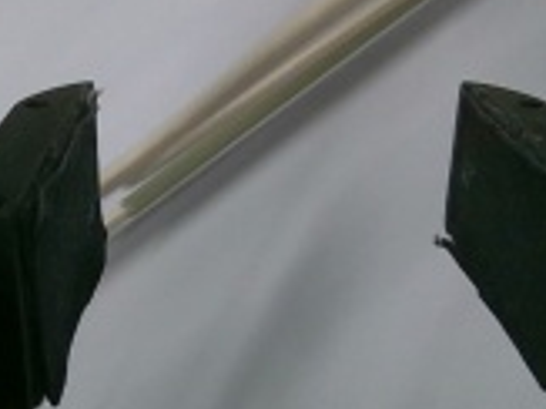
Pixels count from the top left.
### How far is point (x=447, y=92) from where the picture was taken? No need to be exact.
around 9in

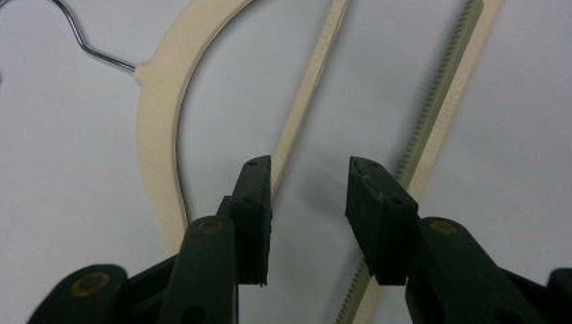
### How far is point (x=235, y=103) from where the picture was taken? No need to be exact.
around 5in

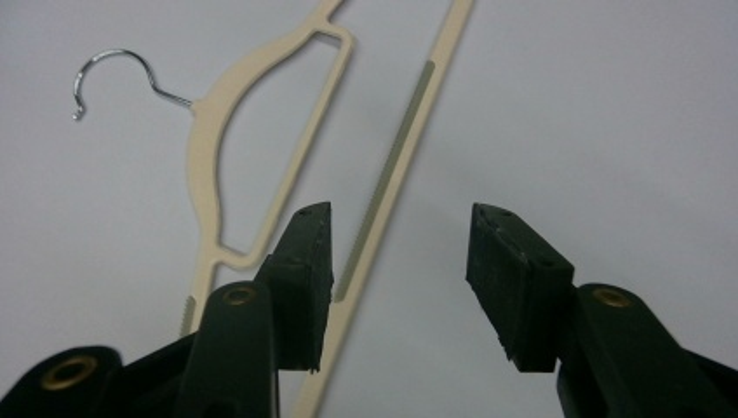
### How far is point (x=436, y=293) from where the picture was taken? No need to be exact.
around 8in

